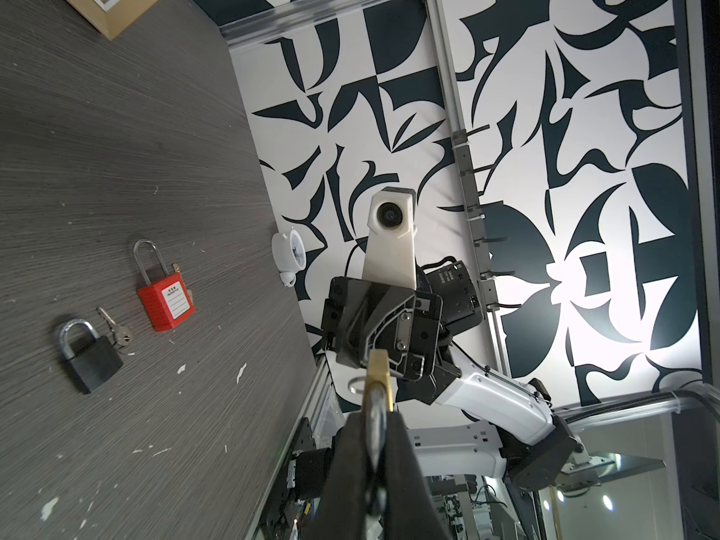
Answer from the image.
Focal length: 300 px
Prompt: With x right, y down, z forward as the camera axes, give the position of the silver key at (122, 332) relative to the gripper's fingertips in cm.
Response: (-22.2, 1.1, 17.5)

